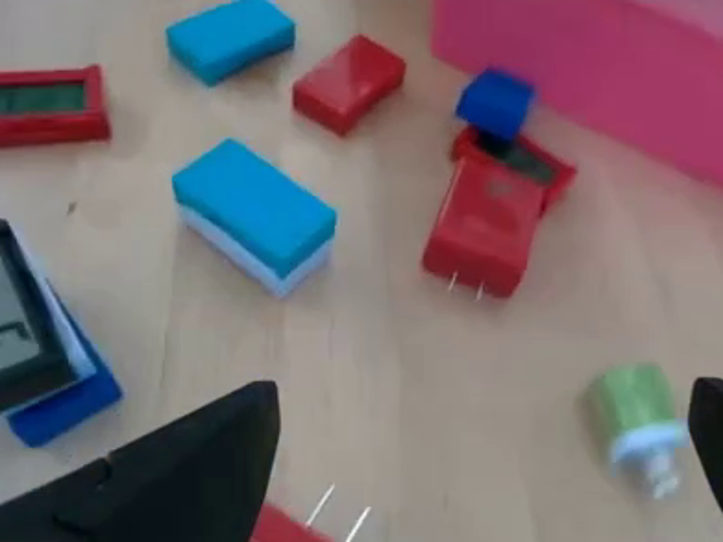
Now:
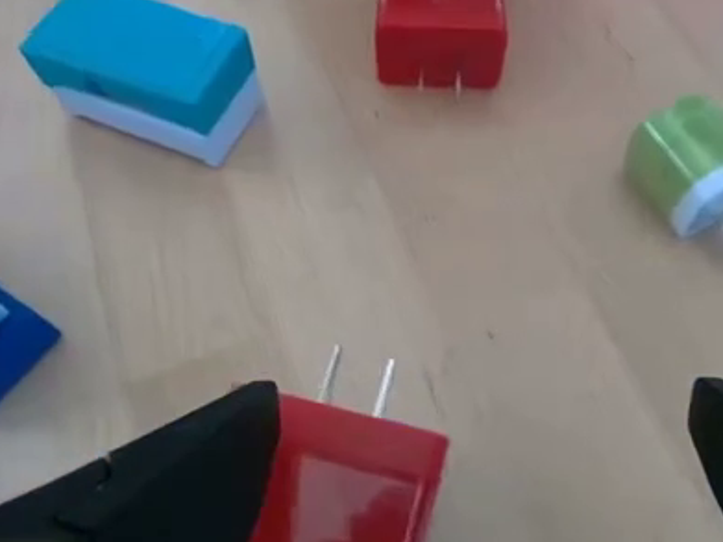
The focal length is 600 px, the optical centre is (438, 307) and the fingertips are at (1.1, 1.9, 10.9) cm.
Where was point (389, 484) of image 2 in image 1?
out of view
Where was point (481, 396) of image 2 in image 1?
out of view
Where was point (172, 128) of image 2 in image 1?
[259, 265]
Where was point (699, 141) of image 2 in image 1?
[642, 399]
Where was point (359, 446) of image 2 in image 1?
out of view
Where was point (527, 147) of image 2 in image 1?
[517, 354]
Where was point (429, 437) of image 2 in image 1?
out of view
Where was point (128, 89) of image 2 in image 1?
[239, 232]
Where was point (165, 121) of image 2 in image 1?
[256, 258]
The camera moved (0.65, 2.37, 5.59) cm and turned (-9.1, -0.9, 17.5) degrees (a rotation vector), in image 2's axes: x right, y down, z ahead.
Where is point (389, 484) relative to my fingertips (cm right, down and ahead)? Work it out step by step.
In image 1: out of view, so can't triangulate
Depth ≈ 11.2 cm
Right of the camera = (x − centre x) × depth ÷ focal length = (389 − 438) × 11.2 ÷ 600 = -0.9 cm
Down from the camera = (y − centre y) × depth ÷ focal length = (484 − 307) × 11.2 ÷ 600 = 3.3 cm
From the fingertips = (right, down, depth) − fingertips = (-0.9, 3.3, 11.2) − (1.1, 1.9, 10.9) = (-2.0, 1.4, 0.3) cm
Between the fingers? maybe
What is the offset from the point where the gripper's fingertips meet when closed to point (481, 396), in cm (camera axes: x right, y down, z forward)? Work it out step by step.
In image 1: out of view, so can't triangulate
Depth ≈ 17.7 cm
Right of the camera = (x − centre x) × depth ÷ focal length = (481 − 438) × 17.7 ÷ 600 = 1.3 cm
Down from the camera = (y − centre y) × depth ÷ focal length = (396 − 307) × 17.7 ÷ 600 = 2.6 cm
From the fingertips = (right, down, depth) − fingertips = (1.3, 2.6, 17.7) − (1.1, 1.9, 10.9) = (0.2, 0.7, 6.8) cm
Between the fingers? no
